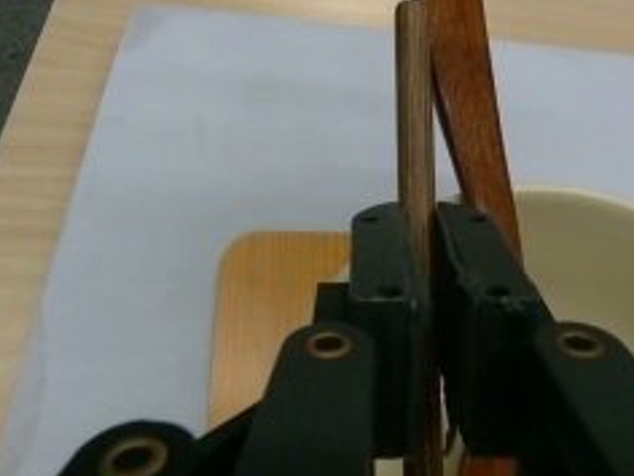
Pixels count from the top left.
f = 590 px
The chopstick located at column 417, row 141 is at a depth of 0.097 m.
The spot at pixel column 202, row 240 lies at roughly 0.200 m from the camera.
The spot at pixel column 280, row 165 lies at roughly 0.215 m from the camera.
